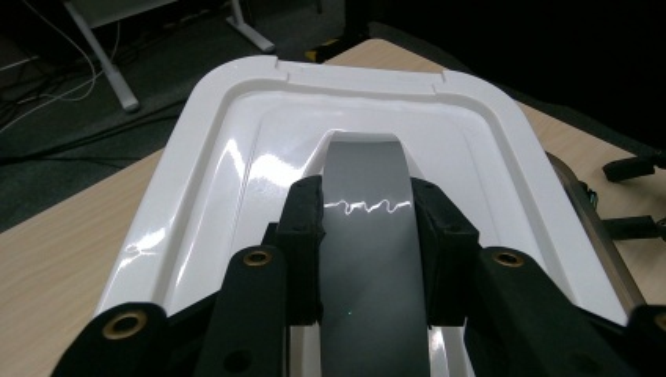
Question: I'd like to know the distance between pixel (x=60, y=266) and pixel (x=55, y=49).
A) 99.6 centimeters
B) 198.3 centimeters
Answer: B)

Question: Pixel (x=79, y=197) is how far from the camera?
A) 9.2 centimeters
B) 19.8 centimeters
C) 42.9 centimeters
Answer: C)

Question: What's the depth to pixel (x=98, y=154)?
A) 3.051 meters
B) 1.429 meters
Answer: B)

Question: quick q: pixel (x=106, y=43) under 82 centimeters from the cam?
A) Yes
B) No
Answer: B)

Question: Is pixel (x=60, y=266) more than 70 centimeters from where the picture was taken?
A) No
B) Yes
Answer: A)

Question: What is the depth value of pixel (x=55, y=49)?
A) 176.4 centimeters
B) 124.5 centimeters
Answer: A)

